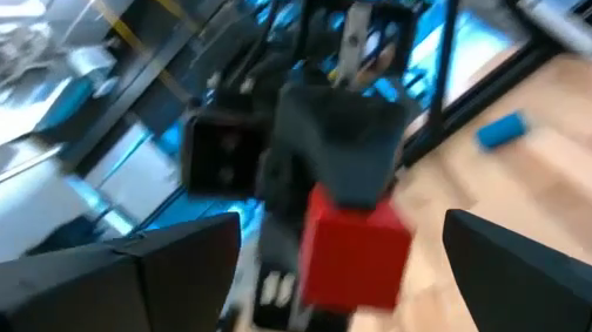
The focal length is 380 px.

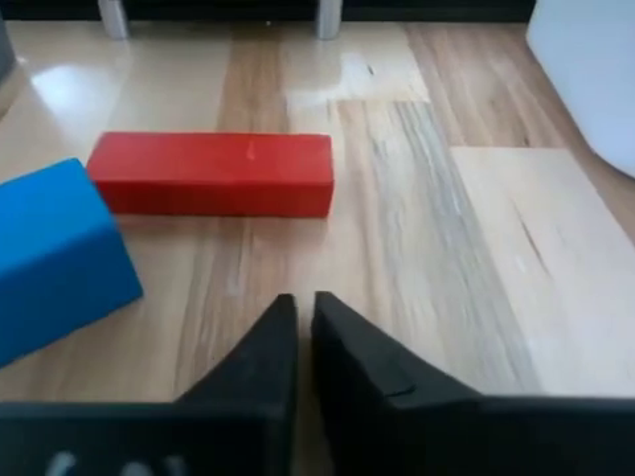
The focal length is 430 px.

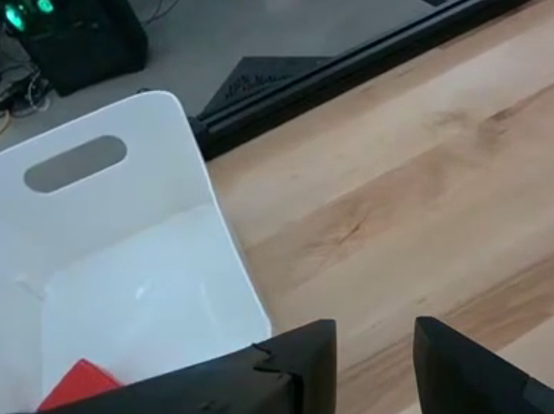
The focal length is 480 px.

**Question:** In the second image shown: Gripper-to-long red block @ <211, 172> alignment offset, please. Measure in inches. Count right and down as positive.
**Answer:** [-1, -1]

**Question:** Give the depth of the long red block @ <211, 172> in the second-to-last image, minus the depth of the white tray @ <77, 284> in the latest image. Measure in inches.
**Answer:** -7

